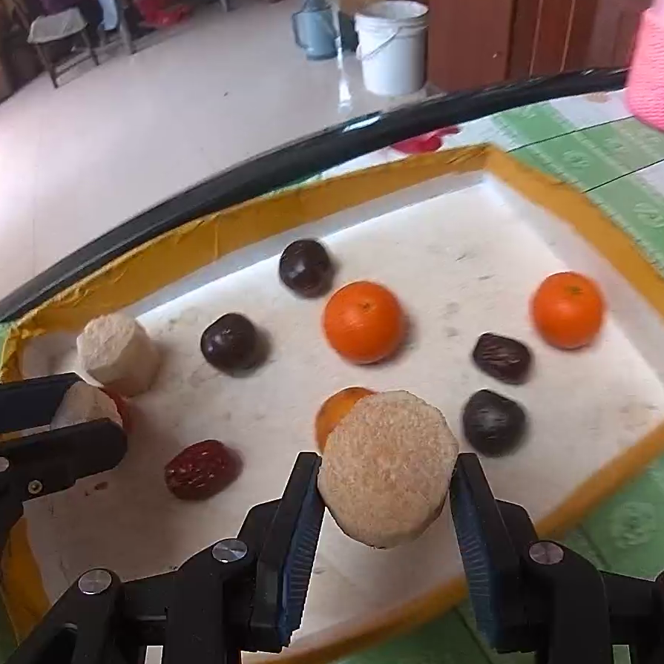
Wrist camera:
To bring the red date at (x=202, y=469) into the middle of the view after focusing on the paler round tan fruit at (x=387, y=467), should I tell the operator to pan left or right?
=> left
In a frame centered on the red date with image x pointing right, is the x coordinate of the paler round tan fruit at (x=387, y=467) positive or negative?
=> positive
